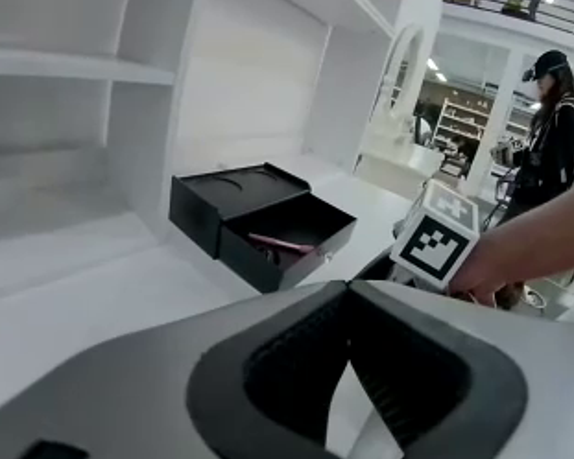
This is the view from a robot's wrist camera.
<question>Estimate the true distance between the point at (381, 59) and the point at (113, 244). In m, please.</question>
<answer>0.864 m.</answer>
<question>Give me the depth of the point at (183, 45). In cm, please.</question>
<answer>28.8 cm.</answer>
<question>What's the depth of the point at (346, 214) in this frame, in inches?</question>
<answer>21.4 in.</answer>
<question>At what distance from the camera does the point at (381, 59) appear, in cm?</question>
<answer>74.6 cm.</answer>
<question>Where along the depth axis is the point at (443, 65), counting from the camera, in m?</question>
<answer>3.549 m.</answer>
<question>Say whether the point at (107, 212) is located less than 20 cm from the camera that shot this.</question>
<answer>No.</answer>
